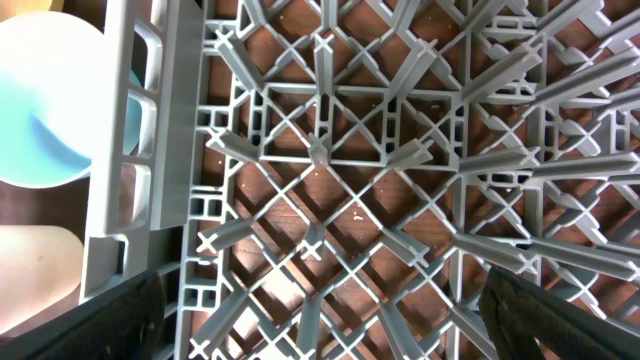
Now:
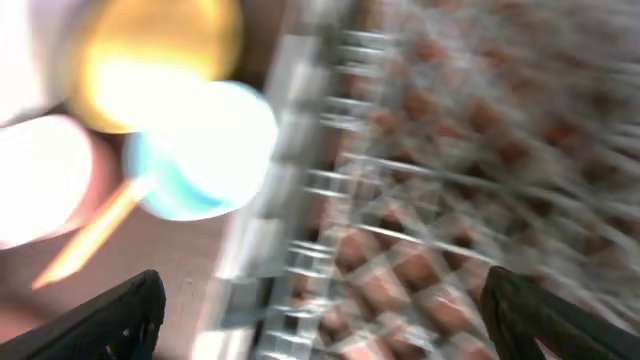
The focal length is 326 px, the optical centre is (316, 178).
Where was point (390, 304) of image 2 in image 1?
[300, 231]
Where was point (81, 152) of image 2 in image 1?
out of view
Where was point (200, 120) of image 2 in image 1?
[39, 69]
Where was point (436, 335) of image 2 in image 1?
[348, 249]
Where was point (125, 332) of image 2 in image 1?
on the gripper
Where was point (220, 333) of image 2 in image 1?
hidden
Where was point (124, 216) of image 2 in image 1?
out of view
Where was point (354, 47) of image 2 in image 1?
out of view
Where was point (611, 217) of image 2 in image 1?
[485, 104]
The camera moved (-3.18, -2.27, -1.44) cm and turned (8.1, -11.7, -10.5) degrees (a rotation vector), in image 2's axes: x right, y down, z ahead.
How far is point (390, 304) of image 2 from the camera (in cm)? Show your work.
In image 1: (300, 231)
Lens distortion: small
With the camera's turn undone = (300, 231) rotated by (-8.1, 11.7, 10.5) degrees = (353, 282)
Shift in x = 353 - 390 = -37 px
Pixels from centre = 353 - 316 = 37 px
Depth = (focal length × move right - pixels from centre × move ahead) / shift = (326 × (-3.18) - 37 × (-1.44)) / (-37) = (-1036.68 - (-53.28)) / (-37) = -983.4 / (-37) = 26.6 cm
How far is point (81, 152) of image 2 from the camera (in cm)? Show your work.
In image 1: out of view, so can't triangulate
Estimated depth ≈ 30.7 cm
